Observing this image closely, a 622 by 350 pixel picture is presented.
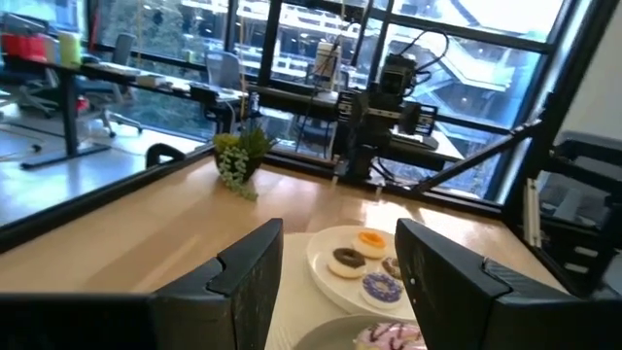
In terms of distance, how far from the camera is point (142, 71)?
7.750 ft

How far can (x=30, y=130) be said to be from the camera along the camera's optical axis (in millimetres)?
3269

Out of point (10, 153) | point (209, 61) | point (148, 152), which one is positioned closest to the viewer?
point (148, 152)

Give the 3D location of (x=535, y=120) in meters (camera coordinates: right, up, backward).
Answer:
(0.472, 0.125, -0.665)

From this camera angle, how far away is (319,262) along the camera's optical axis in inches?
15.86

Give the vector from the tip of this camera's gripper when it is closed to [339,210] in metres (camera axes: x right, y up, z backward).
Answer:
(0.040, -0.042, -0.500)

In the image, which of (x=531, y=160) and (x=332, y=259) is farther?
(x=531, y=160)

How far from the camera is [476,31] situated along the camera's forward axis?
122.94 inches

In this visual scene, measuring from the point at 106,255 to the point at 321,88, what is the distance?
0.99m

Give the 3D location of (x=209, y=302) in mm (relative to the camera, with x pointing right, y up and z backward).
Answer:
(-16, -19, -48)

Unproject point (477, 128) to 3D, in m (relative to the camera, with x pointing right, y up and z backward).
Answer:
(1.793, 0.546, -3.426)

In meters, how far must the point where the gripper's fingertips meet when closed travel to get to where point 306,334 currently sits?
0.21

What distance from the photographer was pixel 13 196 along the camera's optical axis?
2.07 meters

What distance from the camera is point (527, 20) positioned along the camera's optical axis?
297.3 cm

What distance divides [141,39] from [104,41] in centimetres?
53.3

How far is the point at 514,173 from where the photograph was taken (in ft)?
2.34

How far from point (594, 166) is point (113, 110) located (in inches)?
178.65

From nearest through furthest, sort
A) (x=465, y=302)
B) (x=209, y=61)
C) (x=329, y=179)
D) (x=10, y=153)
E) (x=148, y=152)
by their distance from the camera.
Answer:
(x=465, y=302) → (x=148, y=152) → (x=329, y=179) → (x=10, y=153) → (x=209, y=61)

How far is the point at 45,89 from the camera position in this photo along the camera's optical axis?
3.80 m

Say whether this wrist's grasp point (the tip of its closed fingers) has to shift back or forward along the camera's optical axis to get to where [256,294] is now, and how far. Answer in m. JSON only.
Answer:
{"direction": "back", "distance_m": 0.039}

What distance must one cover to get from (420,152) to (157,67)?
3.76 metres

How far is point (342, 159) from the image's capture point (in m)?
0.83

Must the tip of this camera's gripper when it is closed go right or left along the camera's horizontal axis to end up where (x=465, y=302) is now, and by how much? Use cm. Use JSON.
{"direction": "right", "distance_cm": 2.2}

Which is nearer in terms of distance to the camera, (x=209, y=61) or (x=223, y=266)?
(x=223, y=266)

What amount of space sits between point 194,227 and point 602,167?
2.873 feet

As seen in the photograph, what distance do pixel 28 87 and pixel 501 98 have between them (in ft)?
18.30

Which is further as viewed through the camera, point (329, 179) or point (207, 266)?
point (329, 179)
